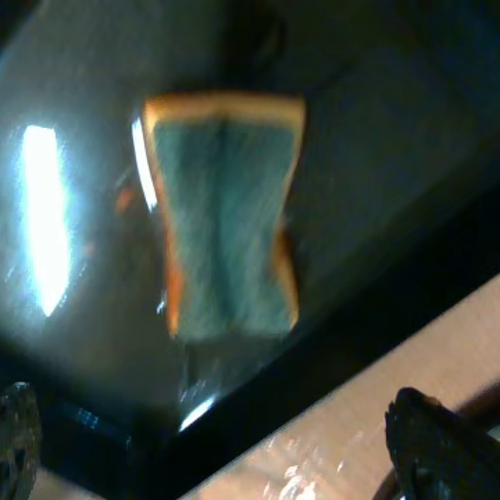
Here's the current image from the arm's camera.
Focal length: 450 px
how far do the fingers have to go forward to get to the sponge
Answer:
7.5 cm.
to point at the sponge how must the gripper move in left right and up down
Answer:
Right 0.3 cm / up 4.1 cm.
